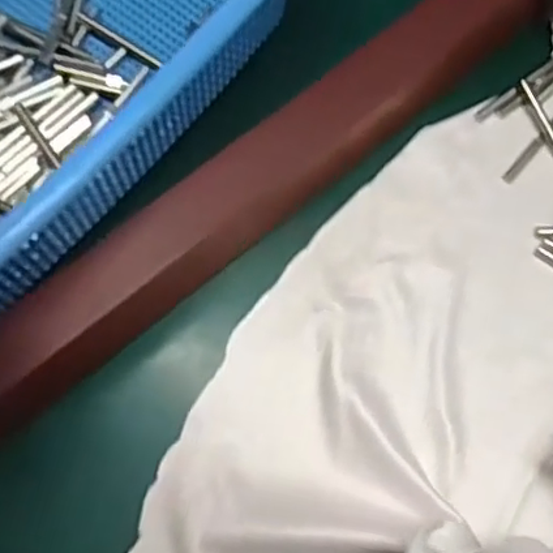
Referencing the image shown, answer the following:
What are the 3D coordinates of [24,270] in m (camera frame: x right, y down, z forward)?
(-0.098, -0.002, 0.303)

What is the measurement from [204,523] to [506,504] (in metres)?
0.120

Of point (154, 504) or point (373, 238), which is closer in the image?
point (154, 504)

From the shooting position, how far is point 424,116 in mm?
334

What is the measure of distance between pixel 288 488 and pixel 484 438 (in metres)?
0.082

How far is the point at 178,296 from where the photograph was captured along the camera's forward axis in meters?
0.314

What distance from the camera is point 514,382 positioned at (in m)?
0.297

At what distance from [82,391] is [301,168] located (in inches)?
5.28

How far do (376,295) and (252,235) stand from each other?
0.196ft

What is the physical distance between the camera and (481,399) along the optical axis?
0.972 ft

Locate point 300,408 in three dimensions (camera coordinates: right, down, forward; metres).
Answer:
(0.010, 0.055, 0.300)

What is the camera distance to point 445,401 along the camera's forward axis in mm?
297

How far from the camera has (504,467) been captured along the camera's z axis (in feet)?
0.933

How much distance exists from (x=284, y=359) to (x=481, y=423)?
0.087m

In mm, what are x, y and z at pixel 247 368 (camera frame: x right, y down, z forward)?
(-12, 39, 308)

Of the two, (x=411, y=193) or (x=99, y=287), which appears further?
(x=411, y=193)

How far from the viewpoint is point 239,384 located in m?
0.306

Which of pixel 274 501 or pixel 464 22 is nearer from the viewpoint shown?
pixel 274 501

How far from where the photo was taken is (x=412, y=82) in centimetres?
32.4

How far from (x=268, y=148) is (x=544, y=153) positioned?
0.428ft

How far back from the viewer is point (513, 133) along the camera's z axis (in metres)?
0.336
